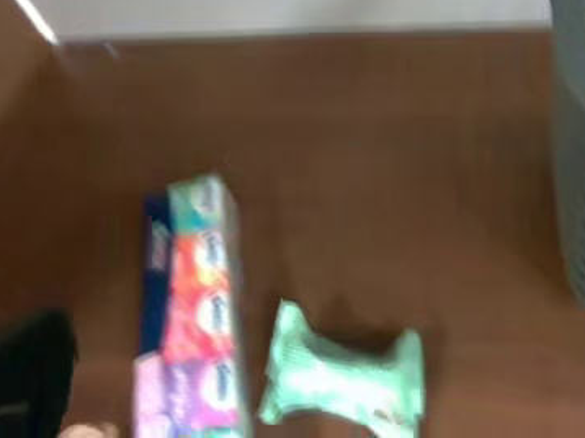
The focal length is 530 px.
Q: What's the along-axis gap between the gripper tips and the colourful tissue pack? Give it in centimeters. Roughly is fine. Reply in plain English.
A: The forward offset of the colourful tissue pack from the gripper's fingertips along the approach axis is 25 centimetres.
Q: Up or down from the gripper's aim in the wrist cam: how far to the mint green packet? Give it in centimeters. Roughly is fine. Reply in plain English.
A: Aligning the fingers with the mint green packet, as seen in the wrist camera, takes a vertical move of 24 centimetres down.
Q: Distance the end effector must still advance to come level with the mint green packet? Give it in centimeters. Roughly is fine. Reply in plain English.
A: To be level with the mint green packet, the gripper must still advance 19 centimetres.
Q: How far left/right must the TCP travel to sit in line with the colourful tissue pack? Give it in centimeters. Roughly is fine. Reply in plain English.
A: Laterally, the colourful tissue pack lies away from the gripper tips by 14 centimetres to the left.
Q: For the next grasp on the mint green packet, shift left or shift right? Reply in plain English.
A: To center on the mint green packet, the arm must translate left.
